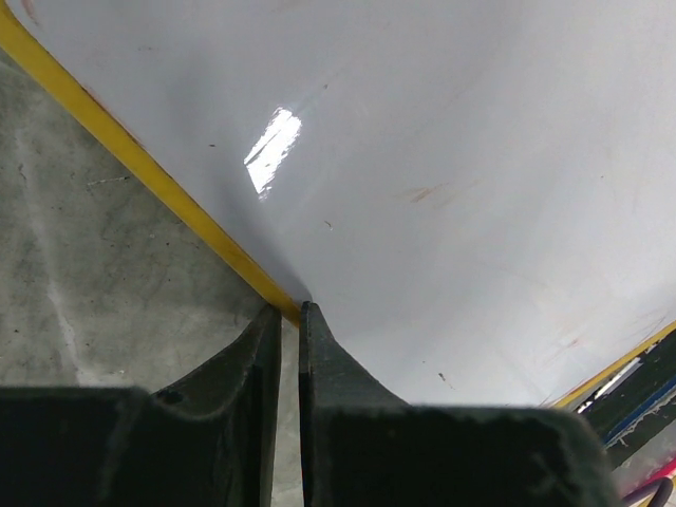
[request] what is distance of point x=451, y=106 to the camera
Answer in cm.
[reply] 13.2 cm
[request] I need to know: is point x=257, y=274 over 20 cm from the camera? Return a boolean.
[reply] False
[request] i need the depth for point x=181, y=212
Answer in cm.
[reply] 11.8 cm
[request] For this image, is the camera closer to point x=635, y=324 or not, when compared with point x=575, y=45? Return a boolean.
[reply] False
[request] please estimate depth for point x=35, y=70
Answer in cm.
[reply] 8.9 cm
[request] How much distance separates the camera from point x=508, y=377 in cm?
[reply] 23.1 cm
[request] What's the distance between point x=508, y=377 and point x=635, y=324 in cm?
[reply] 7.9 cm
